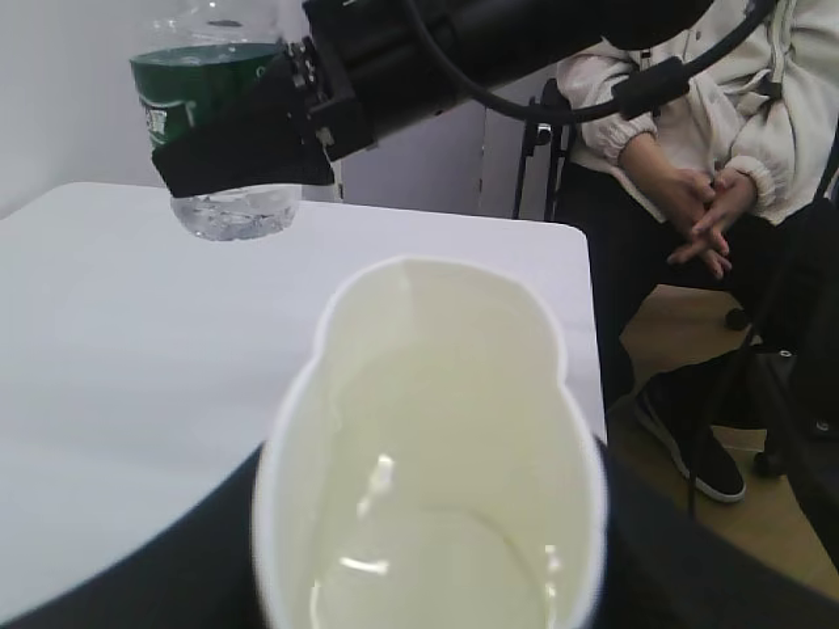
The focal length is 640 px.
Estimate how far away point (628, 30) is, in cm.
28.1
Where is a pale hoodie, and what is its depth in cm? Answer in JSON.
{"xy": [724, 125], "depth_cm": 110.1}
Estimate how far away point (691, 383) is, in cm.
145.4
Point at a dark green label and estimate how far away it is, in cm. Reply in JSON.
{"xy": [188, 85], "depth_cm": 28.1}
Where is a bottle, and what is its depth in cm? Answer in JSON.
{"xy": [205, 55], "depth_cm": 28.2}
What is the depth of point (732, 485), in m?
1.335
